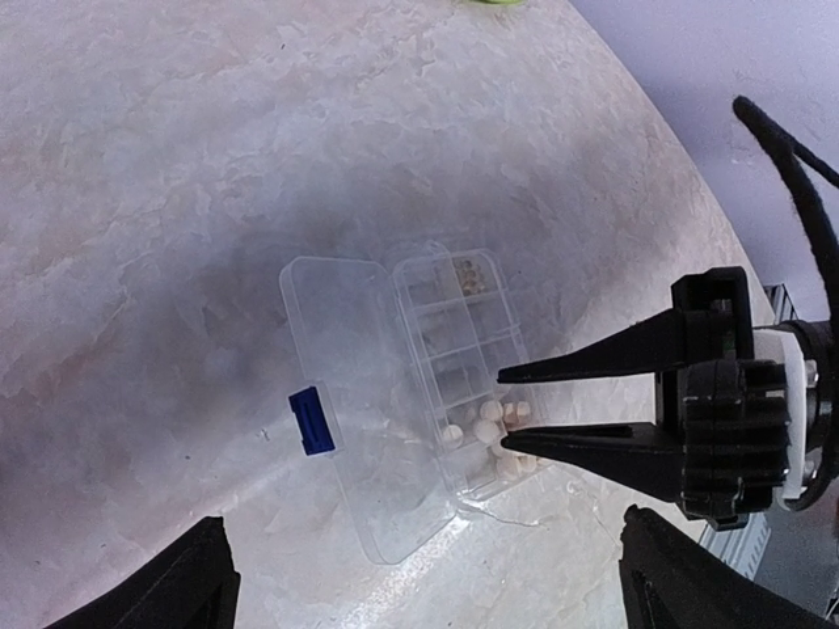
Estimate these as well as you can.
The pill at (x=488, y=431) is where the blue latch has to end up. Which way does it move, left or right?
right
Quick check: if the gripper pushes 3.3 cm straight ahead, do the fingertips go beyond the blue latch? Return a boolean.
false
